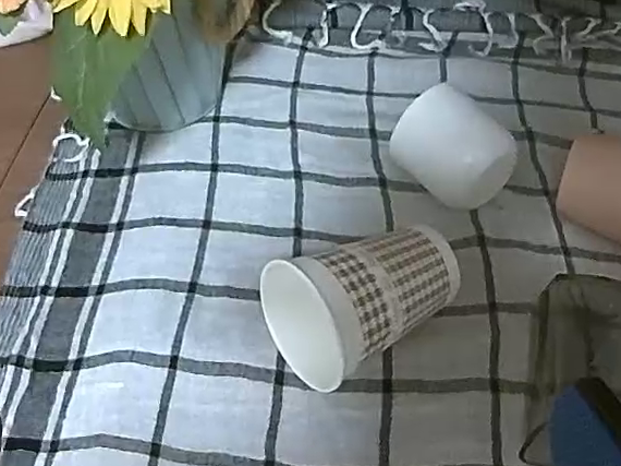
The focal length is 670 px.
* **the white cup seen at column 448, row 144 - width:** 3 in
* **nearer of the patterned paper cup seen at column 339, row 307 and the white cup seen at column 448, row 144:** the patterned paper cup
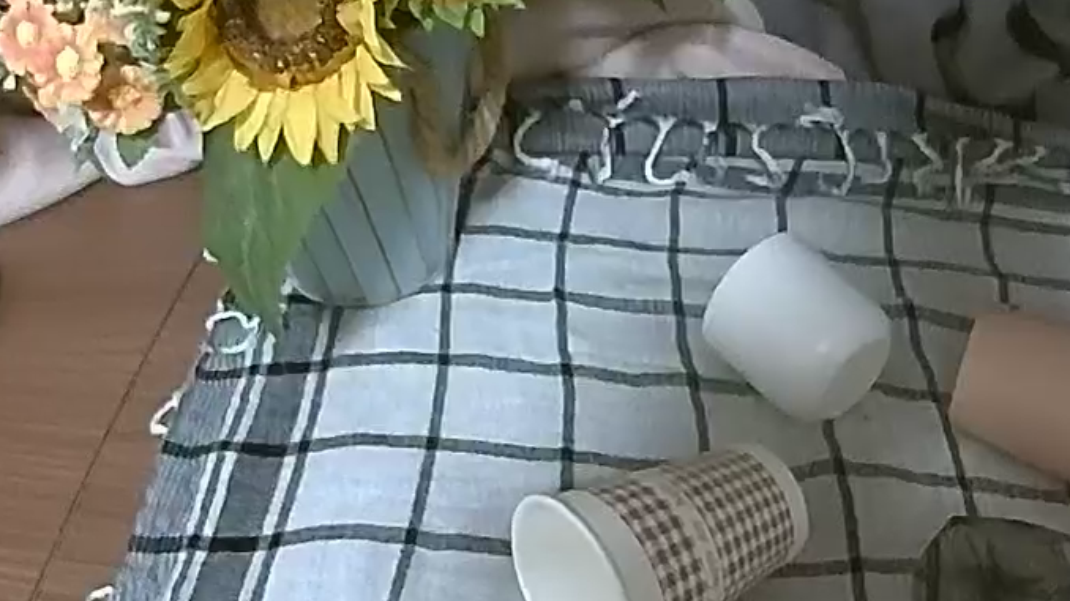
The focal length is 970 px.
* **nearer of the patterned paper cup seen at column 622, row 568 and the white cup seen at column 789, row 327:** the patterned paper cup
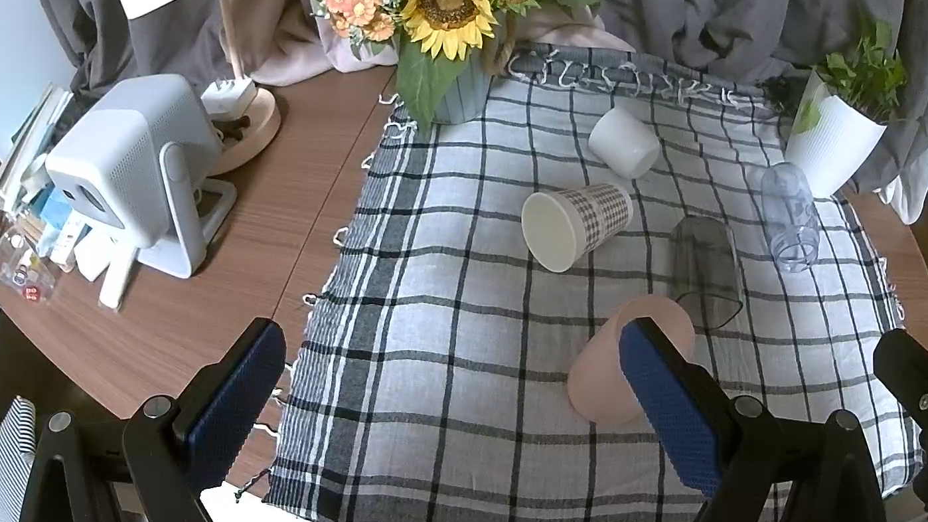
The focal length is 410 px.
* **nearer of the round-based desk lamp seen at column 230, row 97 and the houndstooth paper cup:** the houndstooth paper cup
